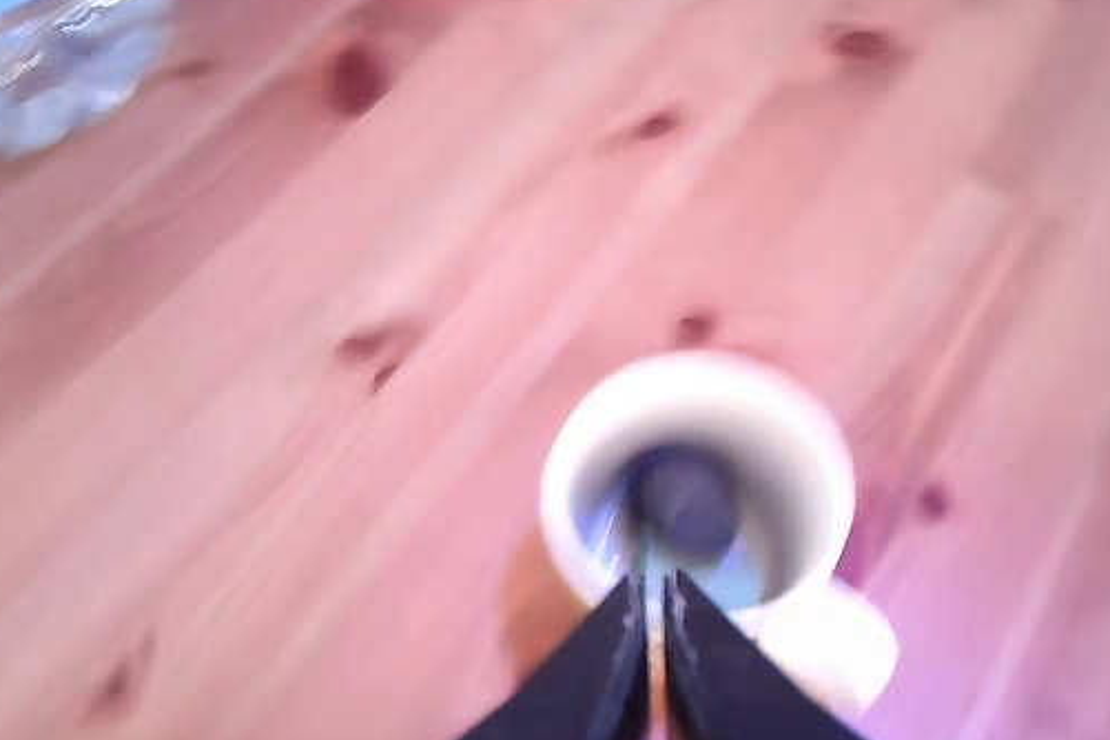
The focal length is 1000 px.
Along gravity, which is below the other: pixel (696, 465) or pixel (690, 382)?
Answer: Pixel (696, 465)
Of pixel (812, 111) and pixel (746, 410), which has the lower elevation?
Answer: Pixel (812, 111)
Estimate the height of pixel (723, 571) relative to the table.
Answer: 0.017 m
